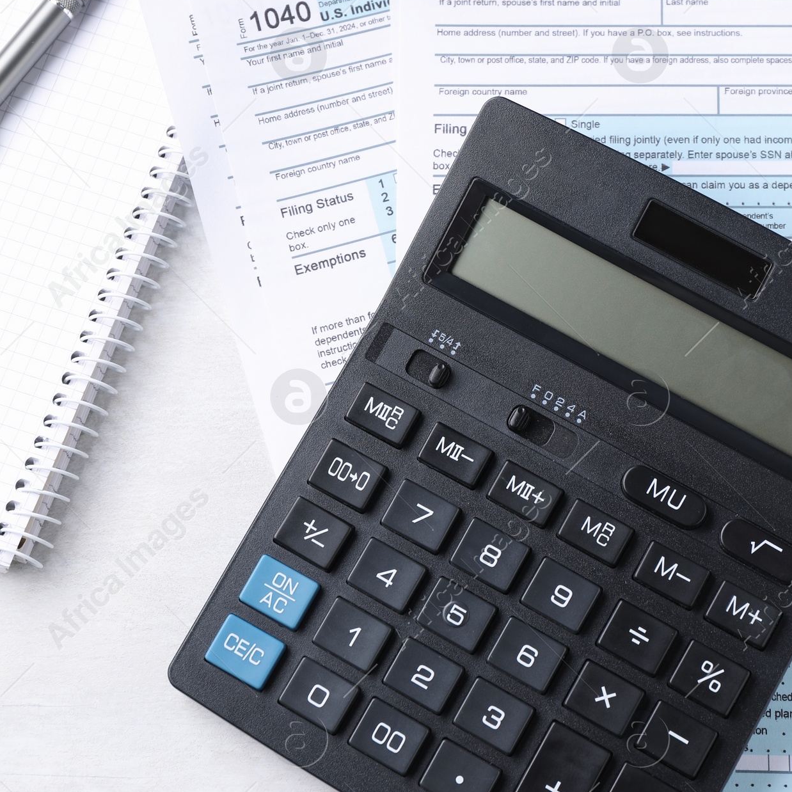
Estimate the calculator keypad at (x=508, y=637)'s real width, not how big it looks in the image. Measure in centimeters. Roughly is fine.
14 centimeters
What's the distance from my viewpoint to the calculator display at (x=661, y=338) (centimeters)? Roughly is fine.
51 centimeters
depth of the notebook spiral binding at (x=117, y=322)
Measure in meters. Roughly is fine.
0.56 meters
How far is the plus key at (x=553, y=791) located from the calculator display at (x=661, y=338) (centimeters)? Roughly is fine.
13 centimeters
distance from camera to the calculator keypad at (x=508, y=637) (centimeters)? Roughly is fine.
50 centimeters
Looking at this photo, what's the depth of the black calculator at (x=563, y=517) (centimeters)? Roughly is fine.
50 centimeters
